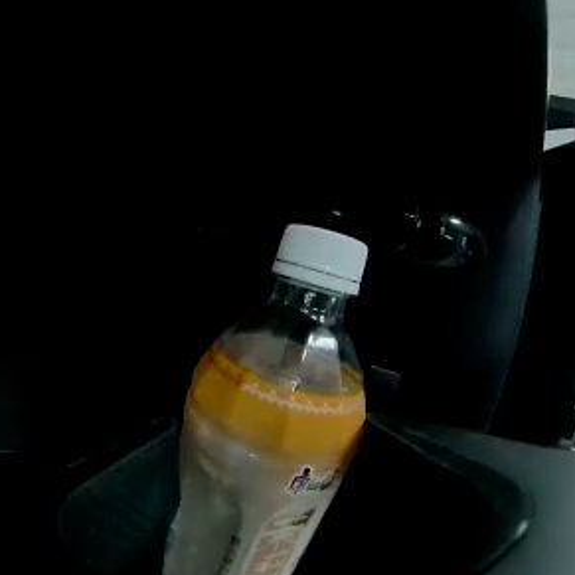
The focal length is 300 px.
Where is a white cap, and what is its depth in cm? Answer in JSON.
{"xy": [325, 259], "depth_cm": 8.7}
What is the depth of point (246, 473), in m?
0.076
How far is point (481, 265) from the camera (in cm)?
14.1
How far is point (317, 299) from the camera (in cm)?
9.0
